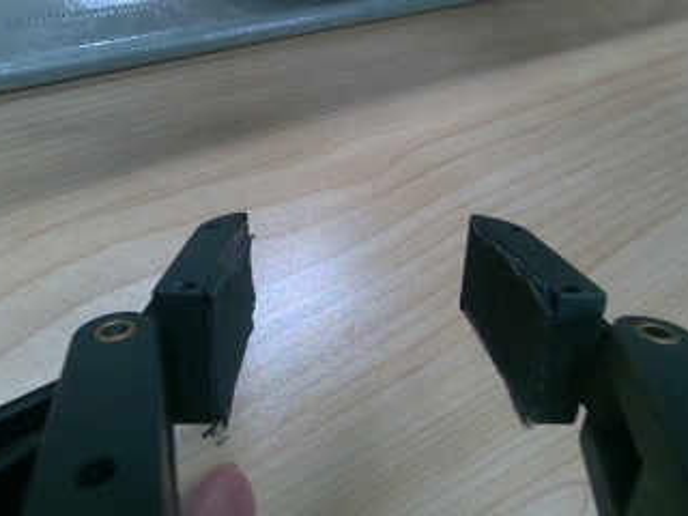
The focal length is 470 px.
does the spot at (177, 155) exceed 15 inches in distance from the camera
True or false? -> false
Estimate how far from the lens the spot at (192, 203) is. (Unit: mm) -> 151 millimeters
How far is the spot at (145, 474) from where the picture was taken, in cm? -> 5.0 centimeters
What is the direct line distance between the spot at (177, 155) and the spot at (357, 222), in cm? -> 6.6 centimeters
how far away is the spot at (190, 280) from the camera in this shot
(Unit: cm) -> 7.8 centimeters
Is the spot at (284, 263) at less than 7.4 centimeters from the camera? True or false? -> false
